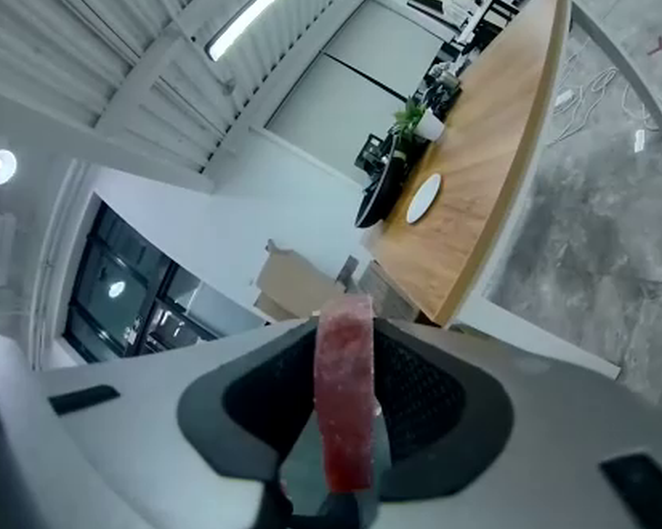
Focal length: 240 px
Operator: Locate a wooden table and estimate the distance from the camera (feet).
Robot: <497, 173>, 1.1 ft
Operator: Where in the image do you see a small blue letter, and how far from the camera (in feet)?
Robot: No small blue letter in this image.
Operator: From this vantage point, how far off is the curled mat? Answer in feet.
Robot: Not in the image.
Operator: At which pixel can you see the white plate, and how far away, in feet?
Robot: <423, 199>, 2.1 ft
